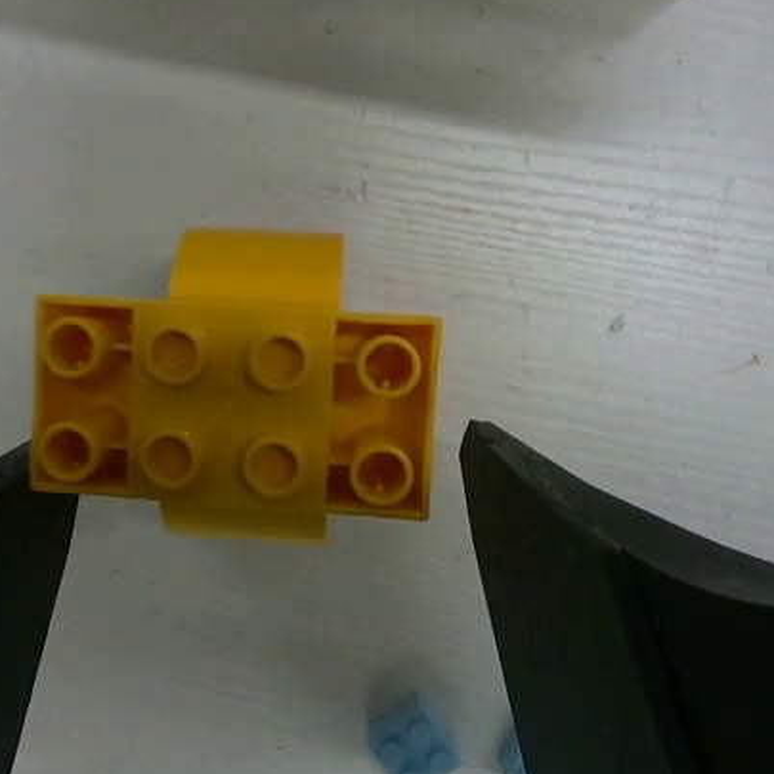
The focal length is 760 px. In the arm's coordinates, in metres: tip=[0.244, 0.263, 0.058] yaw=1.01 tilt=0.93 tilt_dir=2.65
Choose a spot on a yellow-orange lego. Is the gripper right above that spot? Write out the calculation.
Yellow-orange lego: at (247, 406)
Spot straight below the gripper: (269, 443)
Gap right in the picture ≈ 0.002 m
Gap up in the picture ≈ 0.008 m
Picture right, in the arm's axes = (cos(yaw), sin(yaw)) = (cos(1.01), sin(1.01)) = (0.532, 0.847)
Picture up, in the arm's axes = (-sin(yaw), cos(yaw)) = (-0.847, 0.532)
Move = gap right × picture right + gap up × picture up = 0.002 × (0.532, 0.847) + 0.008 × (-0.847, 0.532) = (-0.006, 0.006) m
New position = tip + move = (0.244, 0.263) + (-0.006, 0.006) = (0.238, 0.269) m
Distance to move = √((-0.006)² + 0.006²) = 0.008 m
Lined up (within 0.02 m)? 0.008 < 0.02, so yes
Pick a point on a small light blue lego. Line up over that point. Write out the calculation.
Small light blue lego: at (413, 746)
Spot straight below the gripper: (269, 443)
Gap right in the picture ≈ 0.030 m
Gap up in the picture ≈ -0.073 m
Picture right, in the arm's axes = (cos(yaw), sin(yaw)) = (cos(1.01), sin(1.01)) = (0.532, 0.847)
Picture up, in the arm's axes = (-sin(yaw), cos(yaw)) = (-0.847, 0.532)
Move = gap right × picture right + gap up × picture up = 0.030 × (0.532, 0.847) + (-0.073) × (-0.847, 0.532) = (0.078, -0.013) m
New position = tip + move = (0.244, 0.263) + (0.078, -0.013) = (0.322, 0.250) m
Distance to move = √(0.078² + (-0.013)²) = 0.079 m
Lined up before moving (within 0.02 m)? 0.079 ≥ 0.02, so no
